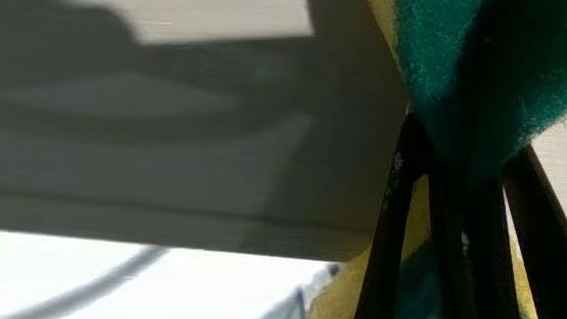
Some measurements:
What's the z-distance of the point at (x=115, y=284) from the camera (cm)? about 21.9 cm
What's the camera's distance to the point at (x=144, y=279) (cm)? about 22.4 cm
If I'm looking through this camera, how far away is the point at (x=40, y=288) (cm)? about 20.7 cm
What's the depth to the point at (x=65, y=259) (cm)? about 20.8 cm
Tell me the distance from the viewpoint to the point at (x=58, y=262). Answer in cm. about 20.7 cm
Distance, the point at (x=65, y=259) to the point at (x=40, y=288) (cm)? about 1.1 cm
